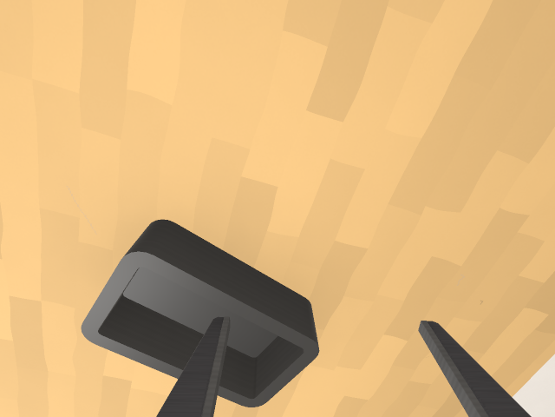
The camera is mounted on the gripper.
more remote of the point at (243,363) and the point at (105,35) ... point at (243,363)
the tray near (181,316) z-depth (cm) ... 14.5
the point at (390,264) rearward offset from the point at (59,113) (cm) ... 3.2
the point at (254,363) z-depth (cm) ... 15.5
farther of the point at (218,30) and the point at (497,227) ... point at (497,227)
